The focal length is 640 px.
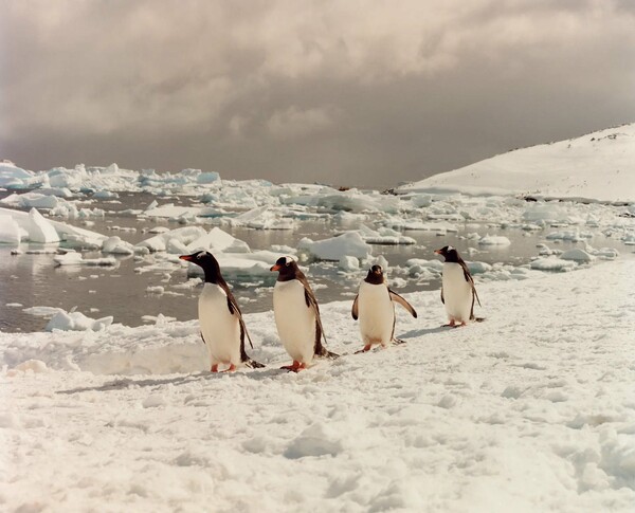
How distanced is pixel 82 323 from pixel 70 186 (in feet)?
176

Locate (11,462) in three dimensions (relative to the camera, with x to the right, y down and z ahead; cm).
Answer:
(-136, 92, 283)

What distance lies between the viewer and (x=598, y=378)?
12.3 ft

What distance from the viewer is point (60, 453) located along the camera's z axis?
3.01 meters

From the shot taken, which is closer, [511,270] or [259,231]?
[511,270]

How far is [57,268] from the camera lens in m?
16.7

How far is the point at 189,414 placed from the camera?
3.76 metres

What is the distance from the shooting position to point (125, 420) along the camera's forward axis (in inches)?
142

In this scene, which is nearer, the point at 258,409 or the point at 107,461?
the point at 107,461

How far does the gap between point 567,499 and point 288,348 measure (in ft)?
10.5

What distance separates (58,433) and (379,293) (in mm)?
3487

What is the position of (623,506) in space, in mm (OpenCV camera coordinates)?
(1117, 910, 2320)

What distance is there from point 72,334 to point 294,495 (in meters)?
6.08

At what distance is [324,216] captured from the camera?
41.4 metres

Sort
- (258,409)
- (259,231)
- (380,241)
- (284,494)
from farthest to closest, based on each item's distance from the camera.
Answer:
1. (259,231)
2. (380,241)
3. (258,409)
4. (284,494)

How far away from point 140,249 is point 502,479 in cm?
1843

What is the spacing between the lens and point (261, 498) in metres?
2.48

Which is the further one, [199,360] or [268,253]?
[268,253]

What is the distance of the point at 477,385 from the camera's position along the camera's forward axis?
3859 mm

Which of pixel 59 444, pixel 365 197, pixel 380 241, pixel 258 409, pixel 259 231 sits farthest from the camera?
pixel 365 197

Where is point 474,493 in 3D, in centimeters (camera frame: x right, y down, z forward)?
(59, 90, 240)

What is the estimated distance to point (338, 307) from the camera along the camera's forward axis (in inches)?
363

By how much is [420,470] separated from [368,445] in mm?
358
